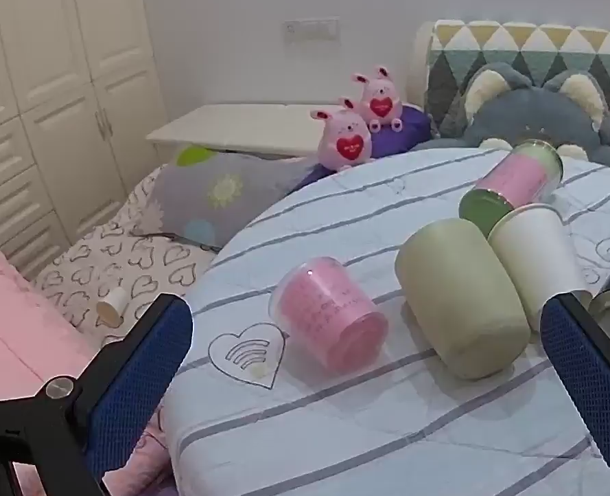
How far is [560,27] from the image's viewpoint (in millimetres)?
901

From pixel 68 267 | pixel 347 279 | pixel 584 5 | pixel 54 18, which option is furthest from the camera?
pixel 54 18

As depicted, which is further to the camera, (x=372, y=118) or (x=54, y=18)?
(x=54, y=18)

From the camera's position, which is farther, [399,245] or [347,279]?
[399,245]

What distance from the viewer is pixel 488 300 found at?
25.5 cm

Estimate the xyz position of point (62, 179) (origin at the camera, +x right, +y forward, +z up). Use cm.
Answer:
(-108.8, 164.9, 25.2)

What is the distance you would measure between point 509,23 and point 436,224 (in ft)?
3.58

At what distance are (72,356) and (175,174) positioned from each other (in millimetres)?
802

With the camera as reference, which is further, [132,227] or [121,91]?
[121,91]

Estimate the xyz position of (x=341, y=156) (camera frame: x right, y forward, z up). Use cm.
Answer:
(7.1, 82.6, 18.2)

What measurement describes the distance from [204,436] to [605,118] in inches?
40.76

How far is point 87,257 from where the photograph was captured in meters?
1.29

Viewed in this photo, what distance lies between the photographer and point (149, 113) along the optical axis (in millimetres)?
1972

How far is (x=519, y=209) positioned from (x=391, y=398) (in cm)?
17.8

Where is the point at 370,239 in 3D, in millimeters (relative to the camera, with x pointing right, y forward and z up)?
(66, 427, 8)

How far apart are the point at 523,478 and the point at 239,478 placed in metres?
0.17

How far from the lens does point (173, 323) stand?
0.11 meters

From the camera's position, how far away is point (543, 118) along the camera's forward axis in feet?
2.73

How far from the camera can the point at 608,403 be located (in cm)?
6.7

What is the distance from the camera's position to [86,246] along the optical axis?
133.4cm

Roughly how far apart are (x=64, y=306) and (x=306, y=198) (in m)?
0.95

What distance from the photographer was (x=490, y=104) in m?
0.92

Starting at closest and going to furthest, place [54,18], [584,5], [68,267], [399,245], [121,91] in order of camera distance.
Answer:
1. [399,245]
2. [584,5]
3. [68,267]
4. [54,18]
5. [121,91]
